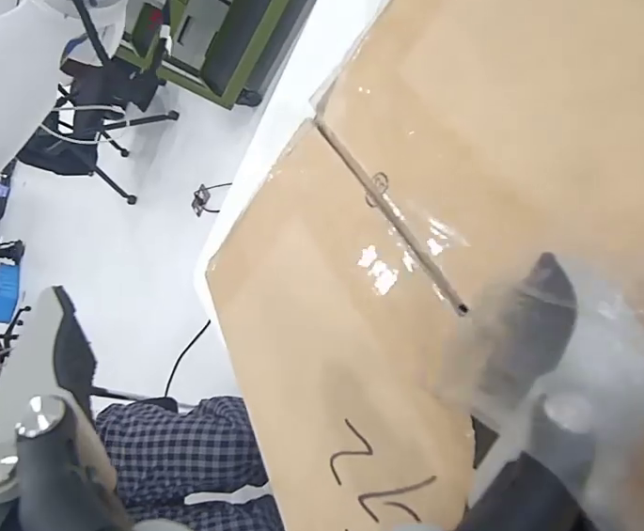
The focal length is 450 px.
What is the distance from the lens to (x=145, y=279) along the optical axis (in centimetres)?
212.8

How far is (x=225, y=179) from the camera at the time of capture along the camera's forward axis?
176.7cm

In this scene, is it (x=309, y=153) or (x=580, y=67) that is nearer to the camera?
(x=580, y=67)

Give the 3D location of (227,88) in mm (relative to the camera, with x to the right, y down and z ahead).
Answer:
(-333, -613, 1536)

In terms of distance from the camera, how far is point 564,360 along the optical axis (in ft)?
0.246

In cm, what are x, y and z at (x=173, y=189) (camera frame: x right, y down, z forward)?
(-71.4, -35.9, 210.1)

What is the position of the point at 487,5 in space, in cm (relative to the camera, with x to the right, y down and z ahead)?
(5.5, -8.7, 14.7)

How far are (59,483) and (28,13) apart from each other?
36.3 centimetres

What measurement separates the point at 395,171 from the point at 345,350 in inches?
2.78

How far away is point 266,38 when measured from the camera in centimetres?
149.5

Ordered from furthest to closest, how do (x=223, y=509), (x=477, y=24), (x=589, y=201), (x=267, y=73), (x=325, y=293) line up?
(x=267, y=73), (x=223, y=509), (x=325, y=293), (x=477, y=24), (x=589, y=201)

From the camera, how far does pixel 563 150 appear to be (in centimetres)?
12.1

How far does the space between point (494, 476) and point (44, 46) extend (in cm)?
39.6

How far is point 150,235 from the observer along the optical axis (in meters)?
2.190

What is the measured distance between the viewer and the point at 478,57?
0.481ft

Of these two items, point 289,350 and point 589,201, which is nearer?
point 589,201

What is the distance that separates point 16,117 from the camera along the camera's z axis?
0.330 meters

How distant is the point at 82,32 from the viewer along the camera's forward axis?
0.331 meters

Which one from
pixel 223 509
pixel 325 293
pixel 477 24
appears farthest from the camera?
pixel 223 509

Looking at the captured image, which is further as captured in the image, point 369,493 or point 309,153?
point 309,153

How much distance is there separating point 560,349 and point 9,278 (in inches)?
182.87

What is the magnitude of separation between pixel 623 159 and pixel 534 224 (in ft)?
0.087

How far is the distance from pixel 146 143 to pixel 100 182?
658 millimetres
